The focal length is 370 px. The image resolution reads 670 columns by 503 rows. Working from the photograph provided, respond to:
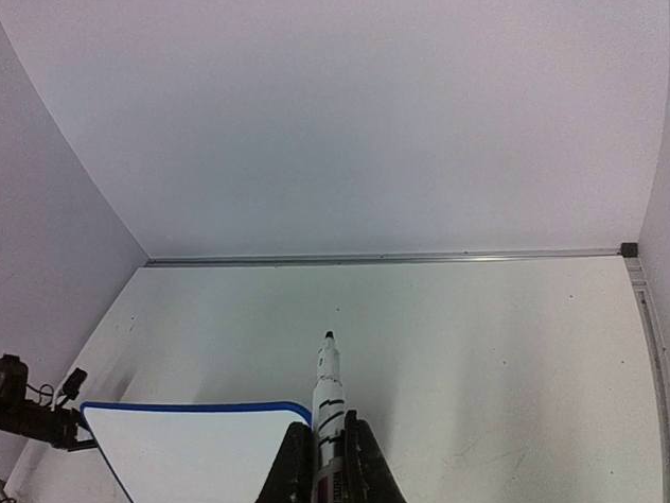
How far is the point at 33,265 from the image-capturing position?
64.2cm

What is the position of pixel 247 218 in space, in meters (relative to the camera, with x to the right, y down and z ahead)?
(-0.174, -0.066, 0.711)

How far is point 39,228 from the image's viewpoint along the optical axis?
0.659 metres

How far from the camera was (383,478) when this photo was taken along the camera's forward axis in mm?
64

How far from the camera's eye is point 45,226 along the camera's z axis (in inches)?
26.42

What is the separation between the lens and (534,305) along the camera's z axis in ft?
1.519

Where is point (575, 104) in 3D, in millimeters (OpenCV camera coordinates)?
(304, -185, 368)

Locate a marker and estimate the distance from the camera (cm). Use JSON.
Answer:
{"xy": [328, 406], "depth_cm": 9.8}

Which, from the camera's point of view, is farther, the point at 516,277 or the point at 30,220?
the point at 30,220

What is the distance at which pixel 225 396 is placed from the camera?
520 mm

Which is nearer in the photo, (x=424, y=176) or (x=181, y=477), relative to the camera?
(x=181, y=477)

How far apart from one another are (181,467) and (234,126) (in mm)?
493

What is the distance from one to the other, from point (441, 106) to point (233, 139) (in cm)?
33.9

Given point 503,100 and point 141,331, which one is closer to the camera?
point 503,100

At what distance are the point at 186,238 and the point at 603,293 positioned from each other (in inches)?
33.46

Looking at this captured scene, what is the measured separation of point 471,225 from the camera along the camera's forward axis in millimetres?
558

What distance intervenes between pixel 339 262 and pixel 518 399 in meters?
0.398

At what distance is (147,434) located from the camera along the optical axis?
0.302m
